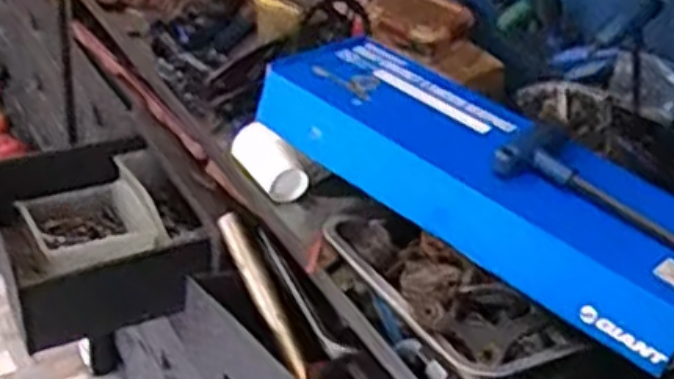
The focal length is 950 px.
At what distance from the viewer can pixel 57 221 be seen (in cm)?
145.9

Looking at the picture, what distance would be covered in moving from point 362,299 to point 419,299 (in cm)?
18.9

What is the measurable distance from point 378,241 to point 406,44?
1.466 ft

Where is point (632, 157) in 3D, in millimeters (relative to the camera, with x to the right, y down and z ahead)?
(346, -37, 1121)

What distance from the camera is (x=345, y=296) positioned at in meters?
1.026

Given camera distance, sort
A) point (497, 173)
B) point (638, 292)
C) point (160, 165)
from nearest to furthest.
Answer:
point (638, 292)
point (497, 173)
point (160, 165)

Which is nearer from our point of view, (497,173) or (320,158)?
(497,173)

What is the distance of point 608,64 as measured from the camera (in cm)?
105.6

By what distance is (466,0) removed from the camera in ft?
4.323

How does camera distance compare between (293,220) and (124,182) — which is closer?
(293,220)

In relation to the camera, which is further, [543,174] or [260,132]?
[260,132]

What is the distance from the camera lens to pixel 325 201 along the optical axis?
1137 millimetres

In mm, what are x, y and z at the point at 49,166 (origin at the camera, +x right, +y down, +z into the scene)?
(-433, -34, 1440)

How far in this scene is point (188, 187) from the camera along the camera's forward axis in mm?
1403

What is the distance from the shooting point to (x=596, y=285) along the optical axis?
82.7cm

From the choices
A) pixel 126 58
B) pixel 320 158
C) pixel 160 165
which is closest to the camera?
pixel 320 158

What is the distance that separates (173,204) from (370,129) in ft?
1.868

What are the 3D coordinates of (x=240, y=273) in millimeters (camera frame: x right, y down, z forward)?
(-125, 109, 1235)

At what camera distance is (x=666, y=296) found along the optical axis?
79.9 centimetres

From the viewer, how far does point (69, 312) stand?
1.252 meters

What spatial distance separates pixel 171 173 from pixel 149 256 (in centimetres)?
21.6

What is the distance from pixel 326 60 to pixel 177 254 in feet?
1.194

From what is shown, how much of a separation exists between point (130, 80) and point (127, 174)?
8.31 inches
